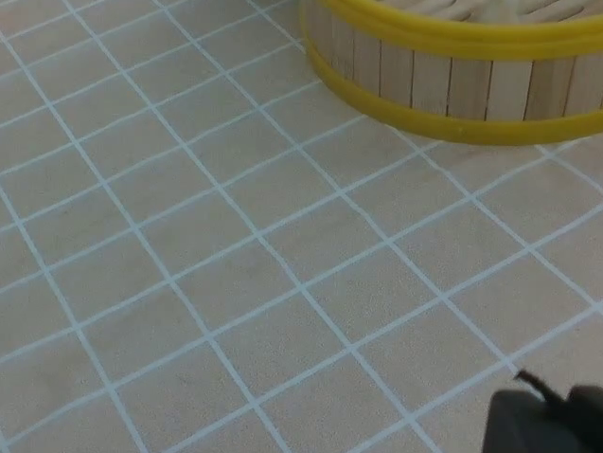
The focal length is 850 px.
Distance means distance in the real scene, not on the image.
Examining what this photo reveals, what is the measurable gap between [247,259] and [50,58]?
208 millimetres

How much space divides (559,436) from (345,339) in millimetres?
261

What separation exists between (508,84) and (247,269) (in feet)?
0.49

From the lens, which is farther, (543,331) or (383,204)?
(383,204)

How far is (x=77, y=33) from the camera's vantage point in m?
0.53

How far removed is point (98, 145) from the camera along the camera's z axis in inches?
17.90

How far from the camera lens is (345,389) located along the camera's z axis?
0.35 metres

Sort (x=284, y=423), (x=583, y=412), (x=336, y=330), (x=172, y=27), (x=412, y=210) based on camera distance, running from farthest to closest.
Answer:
(x=172, y=27), (x=412, y=210), (x=336, y=330), (x=284, y=423), (x=583, y=412)

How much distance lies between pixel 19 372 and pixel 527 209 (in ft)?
0.79

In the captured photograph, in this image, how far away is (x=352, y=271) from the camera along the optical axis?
0.39 m

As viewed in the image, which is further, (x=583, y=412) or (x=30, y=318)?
(x=30, y=318)

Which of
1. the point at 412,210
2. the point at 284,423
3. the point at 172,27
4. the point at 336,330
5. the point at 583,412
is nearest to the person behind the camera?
the point at 583,412

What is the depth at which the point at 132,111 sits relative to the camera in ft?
1.55

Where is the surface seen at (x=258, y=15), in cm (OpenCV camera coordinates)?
(-2.6, -12.9, 52.4)

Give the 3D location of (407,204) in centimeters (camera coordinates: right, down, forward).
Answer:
(5.0, -1.1, 41.3)

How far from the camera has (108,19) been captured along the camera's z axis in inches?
21.00

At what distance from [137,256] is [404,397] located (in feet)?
0.47

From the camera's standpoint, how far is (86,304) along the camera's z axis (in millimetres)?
383

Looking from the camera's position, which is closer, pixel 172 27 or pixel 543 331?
pixel 543 331

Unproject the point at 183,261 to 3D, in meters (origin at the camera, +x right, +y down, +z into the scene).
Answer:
(-0.055, 0.016, 0.397)

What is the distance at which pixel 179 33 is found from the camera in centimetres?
51.8

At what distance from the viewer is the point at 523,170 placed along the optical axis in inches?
16.63

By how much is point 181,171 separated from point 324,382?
14.5cm
